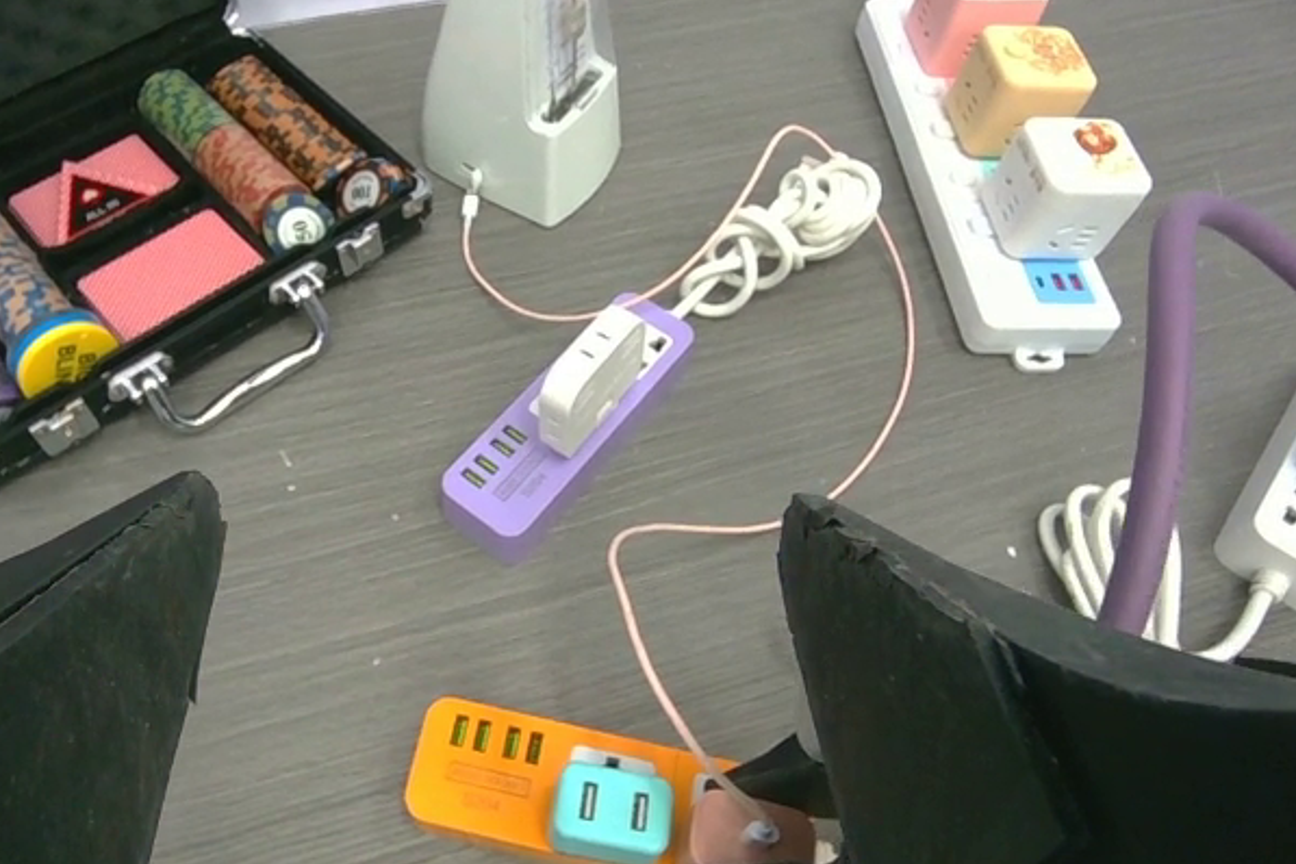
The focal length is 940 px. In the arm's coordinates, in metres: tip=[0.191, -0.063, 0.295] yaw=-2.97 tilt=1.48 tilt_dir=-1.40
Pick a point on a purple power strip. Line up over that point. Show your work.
Purple power strip: at (515, 483)
Spot straight below the gripper: (494, 823)
Offset right in the picture: about 0.008 m
Offset up in the picture: about 0.150 m
Picture right, in the arm's axes = (cos(yaw), sin(yaw)) = (cos(-2.97), sin(-2.97)) = (-0.985, -0.171)
Picture up, in the arm's axes = (-sin(yaw), cos(yaw)) = (0.171, -0.985)
Move = offset right * picture right + offset up * picture up = 0.008 * (-0.985, -0.171) + 0.150 * (0.171, -0.985) = (0.018, -0.149) m
Goal = tip + move = (0.191, -0.063) + (0.018, -0.149) = (0.209, -0.212) m
Distance to move = sqrt(0.018^2 + (-0.149)^2) = 0.150 m
Already lined up (within 0.02 m)? 0.150 >= 0.02, so no
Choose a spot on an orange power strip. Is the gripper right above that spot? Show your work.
Orange power strip: at (489, 758)
Spot straight below the gripper: (494, 823)
Offset right in the picture: about -0.003 m
Offset up in the picture: about 0.024 m
Picture right, in the arm's axes = (cos(yaw), sin(yaw)) = (cos(-2.97), sin(-2.97)) = (-0.985, -0.171)
Picture up, in the arm's axes = (-sin(yaw), cos(yaw)) = (0.171, -0.985)
Move = offset right * picture right + offset up * picture up = -0.003 * (-0.985, -0.171) + 0.024 * (0.171, -0.985) = (0.007, -0.023) m
Goal = tip + move = (0.191, -0.063) + (0.007, -0.023) = (0.198, -0.086) m
Distance to move = sqrt(0.007^2 + (-0.023)^2) = 0.024 m
Lined up (within 0.02 m)? 0.024 >= 0.02, so no
